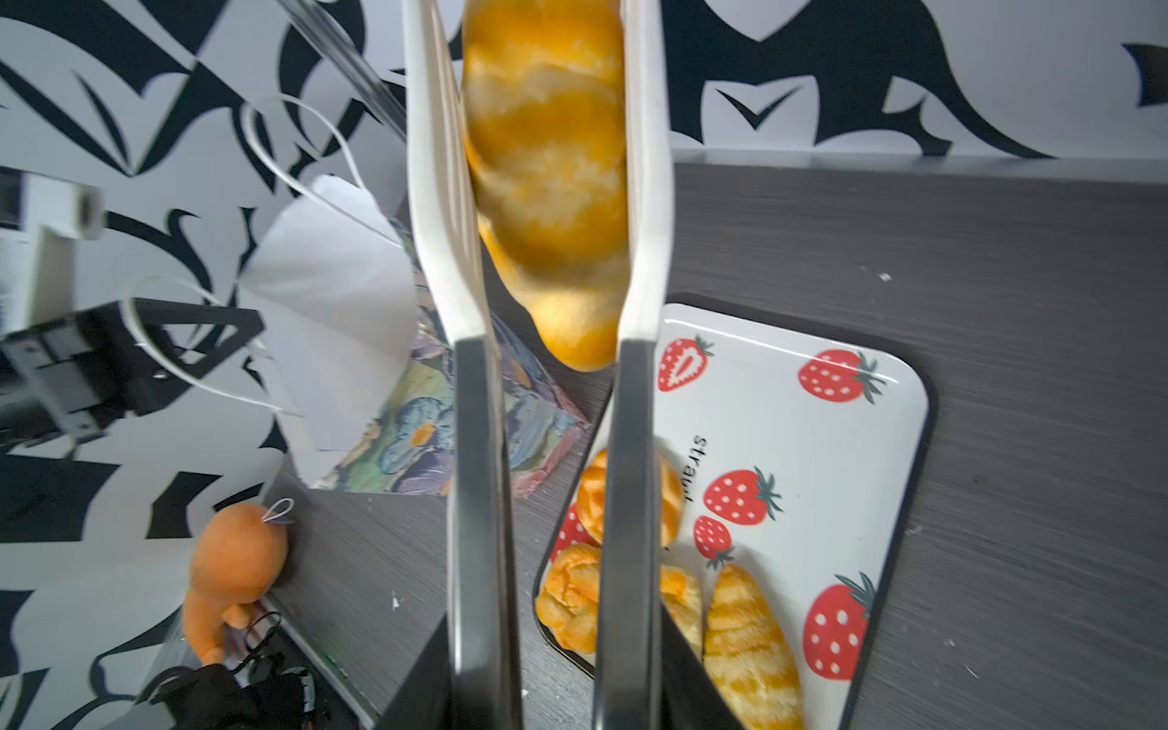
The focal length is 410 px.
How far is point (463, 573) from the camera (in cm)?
6.2
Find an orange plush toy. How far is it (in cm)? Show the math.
Position in the image: (241, 551)
Edges: (196, 654), (261, 506)
Apparent size = √((261 − 196)² + (654 − 506)²) = 162 px
Real size ≈ 21.4 cm
Distance = focal length × real size / apparent size = 410 × 21.4 / 162 = 54.2 cm
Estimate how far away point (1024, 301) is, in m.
0.335
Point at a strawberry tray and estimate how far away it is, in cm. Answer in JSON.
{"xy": [788, 417], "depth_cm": 37.8}
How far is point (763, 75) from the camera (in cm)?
39.7
